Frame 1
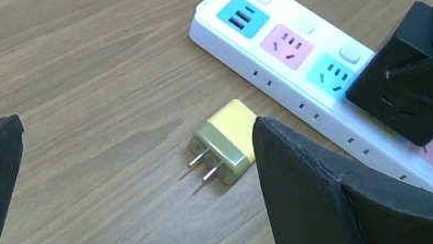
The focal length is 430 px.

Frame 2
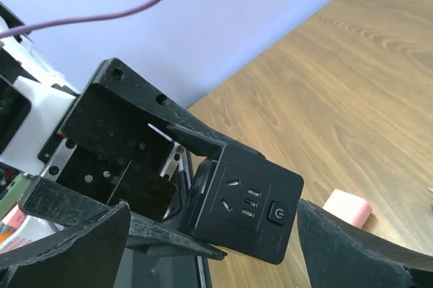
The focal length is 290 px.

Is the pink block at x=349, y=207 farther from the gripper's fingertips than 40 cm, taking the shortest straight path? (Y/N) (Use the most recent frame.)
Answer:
N
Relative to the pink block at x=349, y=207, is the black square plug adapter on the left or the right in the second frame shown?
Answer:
Left
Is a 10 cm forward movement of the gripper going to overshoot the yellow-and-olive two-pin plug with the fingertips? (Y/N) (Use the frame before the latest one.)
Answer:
Y
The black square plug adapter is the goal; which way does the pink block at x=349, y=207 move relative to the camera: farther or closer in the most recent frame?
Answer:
Closer
